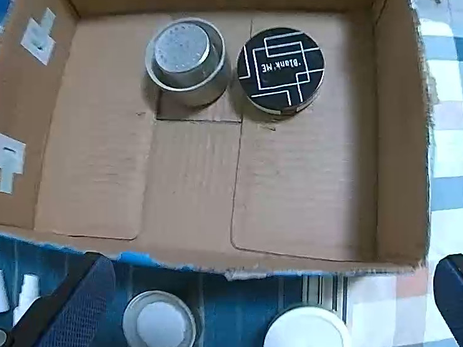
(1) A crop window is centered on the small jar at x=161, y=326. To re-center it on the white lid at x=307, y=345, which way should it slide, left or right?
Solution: right
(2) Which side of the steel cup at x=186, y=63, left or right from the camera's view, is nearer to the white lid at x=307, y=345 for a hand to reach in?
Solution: right
